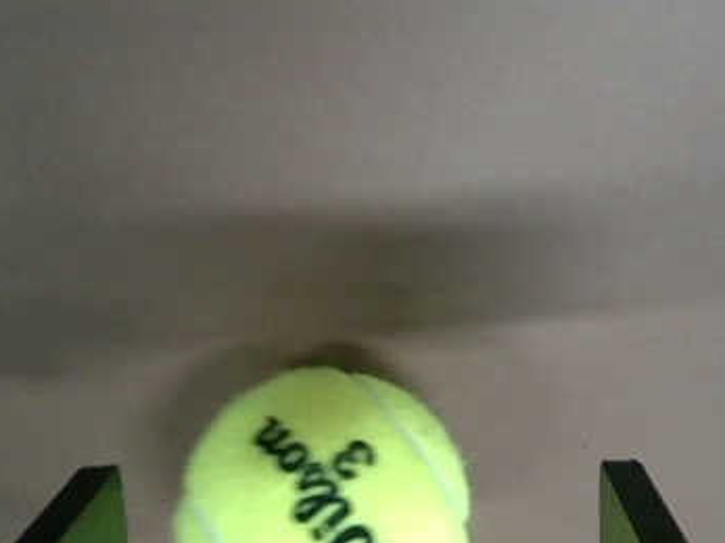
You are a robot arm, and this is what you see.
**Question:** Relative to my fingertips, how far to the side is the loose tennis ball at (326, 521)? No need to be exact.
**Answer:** left 7 millimetres

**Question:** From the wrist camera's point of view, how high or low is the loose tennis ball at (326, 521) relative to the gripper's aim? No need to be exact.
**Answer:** down 9 millimetres

